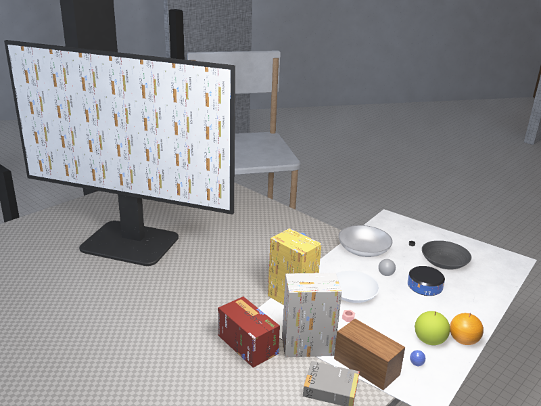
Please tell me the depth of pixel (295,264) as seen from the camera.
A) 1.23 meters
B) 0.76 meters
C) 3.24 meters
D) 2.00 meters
A)
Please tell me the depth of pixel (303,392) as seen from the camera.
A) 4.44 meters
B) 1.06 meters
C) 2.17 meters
B)
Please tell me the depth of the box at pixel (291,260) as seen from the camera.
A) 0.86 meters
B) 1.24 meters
B)
